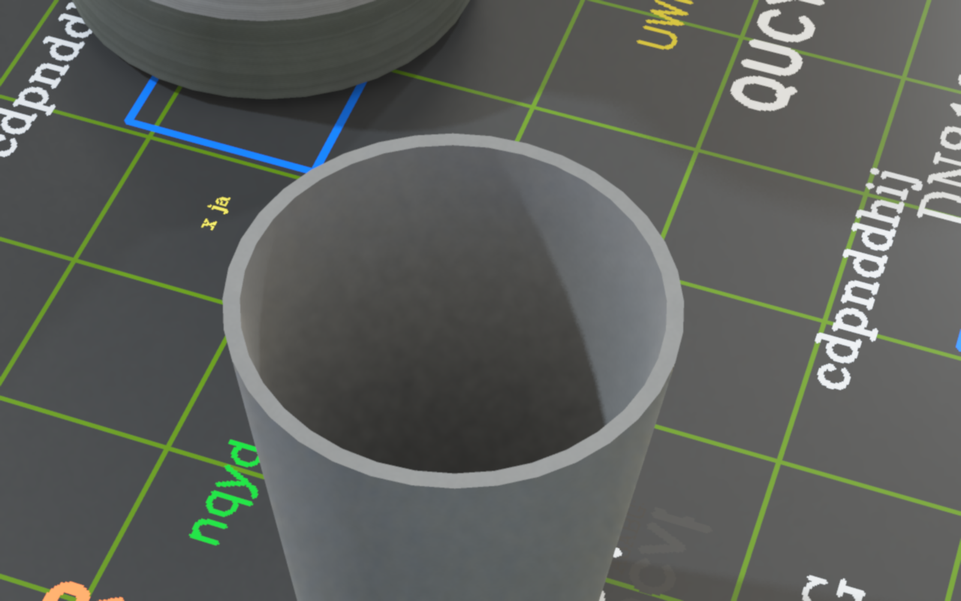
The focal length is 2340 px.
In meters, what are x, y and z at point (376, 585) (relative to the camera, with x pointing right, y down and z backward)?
(-0.019, 0.051, -0.420)

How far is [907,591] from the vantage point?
20.03 inches

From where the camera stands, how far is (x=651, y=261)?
42.1 cm

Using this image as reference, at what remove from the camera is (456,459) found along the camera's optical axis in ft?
1.623

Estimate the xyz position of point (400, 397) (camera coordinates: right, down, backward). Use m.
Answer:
(-0.016, 0.020, -0.479)

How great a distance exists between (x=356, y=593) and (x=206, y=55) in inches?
7.93

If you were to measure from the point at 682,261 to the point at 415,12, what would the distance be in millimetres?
95

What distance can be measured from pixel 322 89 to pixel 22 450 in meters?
0.127

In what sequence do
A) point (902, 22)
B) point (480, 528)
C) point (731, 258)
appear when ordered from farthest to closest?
point (902, 22)
point (731, 258)
point (480, 528)

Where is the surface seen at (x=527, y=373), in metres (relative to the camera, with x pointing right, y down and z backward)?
(0.009, 0.015, -0.471)

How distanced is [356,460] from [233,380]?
0.518 ft

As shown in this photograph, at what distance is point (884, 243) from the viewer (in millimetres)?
574

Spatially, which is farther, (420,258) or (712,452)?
(712,452)

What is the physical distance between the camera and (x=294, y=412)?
1.490 feet

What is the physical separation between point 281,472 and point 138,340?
148mm

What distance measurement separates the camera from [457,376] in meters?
0.477

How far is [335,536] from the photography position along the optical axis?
0.412 m

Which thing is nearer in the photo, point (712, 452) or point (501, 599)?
point (501, 599)

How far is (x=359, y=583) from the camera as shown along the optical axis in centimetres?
42.2

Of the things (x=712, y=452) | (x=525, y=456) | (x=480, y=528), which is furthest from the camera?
(x=712, y=452)

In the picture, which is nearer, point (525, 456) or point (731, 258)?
point (525, 456)

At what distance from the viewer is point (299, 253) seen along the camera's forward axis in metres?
0.435
